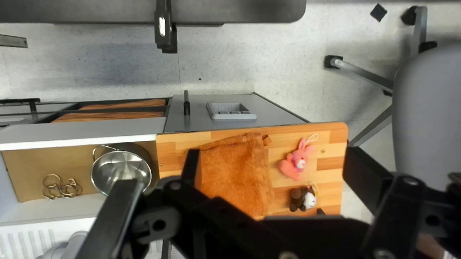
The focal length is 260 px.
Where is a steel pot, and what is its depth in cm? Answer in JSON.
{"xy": [124, 163], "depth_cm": 56.3}
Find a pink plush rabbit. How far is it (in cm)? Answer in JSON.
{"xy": [292, 164], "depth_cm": 54.4}
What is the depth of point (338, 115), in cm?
118.1
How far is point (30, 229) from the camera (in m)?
0.516
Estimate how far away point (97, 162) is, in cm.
53.4
